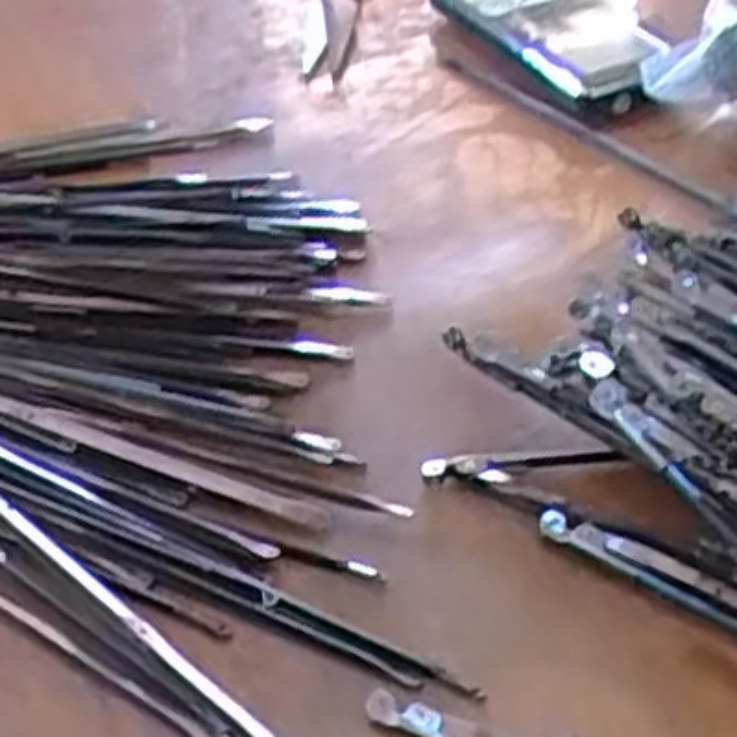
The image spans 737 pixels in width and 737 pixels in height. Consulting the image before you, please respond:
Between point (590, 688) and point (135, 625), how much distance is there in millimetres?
105

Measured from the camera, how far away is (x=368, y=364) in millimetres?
371

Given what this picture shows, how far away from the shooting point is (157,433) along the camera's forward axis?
342mm

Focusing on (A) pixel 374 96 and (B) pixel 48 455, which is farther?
(A) pixel 374 96

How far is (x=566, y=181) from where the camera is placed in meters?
0.459

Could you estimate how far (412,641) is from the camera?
11.40 inches

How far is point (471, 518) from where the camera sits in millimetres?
319

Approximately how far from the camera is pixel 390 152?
1.517ft

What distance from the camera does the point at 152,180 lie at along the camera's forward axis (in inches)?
17.59

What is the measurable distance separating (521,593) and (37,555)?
4.76 inches

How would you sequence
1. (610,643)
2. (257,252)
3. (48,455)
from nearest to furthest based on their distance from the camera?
(610,643) < (48,455) < (257,252)

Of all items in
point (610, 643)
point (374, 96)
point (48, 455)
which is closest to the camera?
point (610, 643)

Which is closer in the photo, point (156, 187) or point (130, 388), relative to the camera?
point (130, 388)

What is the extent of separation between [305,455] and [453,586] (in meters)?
0.061

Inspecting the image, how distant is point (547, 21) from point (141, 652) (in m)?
0.347

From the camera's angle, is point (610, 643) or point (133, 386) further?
point (133, 386)

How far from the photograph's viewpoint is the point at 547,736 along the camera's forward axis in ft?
0.880

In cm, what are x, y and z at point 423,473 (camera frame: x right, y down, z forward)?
(1.5, 2.8, 32.7)

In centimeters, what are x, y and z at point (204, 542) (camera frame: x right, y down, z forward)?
(-4.2, 4.4, 31.0)

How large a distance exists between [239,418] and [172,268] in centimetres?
6.8

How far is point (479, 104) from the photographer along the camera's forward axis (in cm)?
49.9

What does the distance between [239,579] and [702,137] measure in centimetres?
27.9

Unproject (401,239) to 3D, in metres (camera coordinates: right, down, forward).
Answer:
(0.011, -0.044, 0.425)
